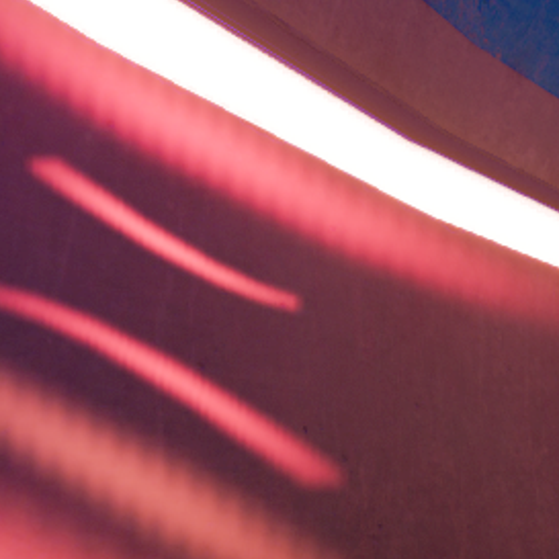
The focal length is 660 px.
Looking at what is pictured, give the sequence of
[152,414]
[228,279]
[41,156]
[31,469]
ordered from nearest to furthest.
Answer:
[31,469] → [41,156] → [152,414] → [228,279]

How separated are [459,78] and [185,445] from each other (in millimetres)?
4664

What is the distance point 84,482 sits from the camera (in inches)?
139

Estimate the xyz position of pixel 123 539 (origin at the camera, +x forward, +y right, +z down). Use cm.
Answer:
(365, -92, 151)

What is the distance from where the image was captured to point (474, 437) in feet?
21.8

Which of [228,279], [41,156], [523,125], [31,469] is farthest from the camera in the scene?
[523,125]

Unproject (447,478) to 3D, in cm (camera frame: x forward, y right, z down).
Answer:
(625, 145, 181)

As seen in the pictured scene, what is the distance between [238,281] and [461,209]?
401 cm

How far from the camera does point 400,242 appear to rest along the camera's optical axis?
6.41 meters

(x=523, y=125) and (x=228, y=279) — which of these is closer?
(x=228, y=279)

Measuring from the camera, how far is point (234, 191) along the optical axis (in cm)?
490

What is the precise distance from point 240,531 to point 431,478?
7.76 ft

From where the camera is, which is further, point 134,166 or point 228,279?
point 228,279

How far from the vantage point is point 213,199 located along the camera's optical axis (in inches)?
186

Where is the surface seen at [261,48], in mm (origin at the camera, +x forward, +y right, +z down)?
(5711, -209, -1964)

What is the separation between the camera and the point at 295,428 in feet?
16.1

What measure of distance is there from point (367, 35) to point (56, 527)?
4.66 metres

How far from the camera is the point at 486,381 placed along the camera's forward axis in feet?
22.9

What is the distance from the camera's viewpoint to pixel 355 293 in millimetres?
5797

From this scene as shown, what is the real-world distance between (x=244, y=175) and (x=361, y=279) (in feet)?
5.04

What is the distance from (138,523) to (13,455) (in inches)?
36.2

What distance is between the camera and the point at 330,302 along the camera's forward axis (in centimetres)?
552

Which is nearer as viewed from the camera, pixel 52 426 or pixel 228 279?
pixel 52 426
